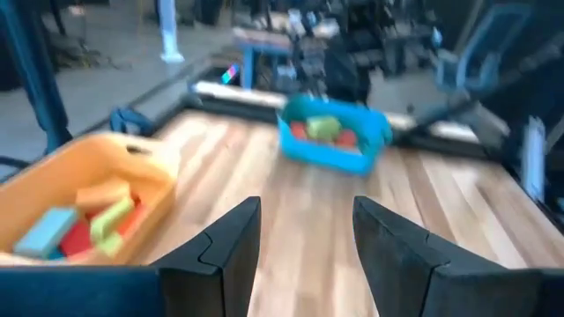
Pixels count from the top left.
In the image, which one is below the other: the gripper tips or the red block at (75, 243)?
The red block at (75, 243).
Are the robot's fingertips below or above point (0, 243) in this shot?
Above.
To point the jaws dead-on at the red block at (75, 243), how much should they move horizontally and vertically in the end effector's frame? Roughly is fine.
Left by 25 cm, then down by 14 cm.
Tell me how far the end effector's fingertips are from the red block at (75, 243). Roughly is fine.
Approximately 33 cm.
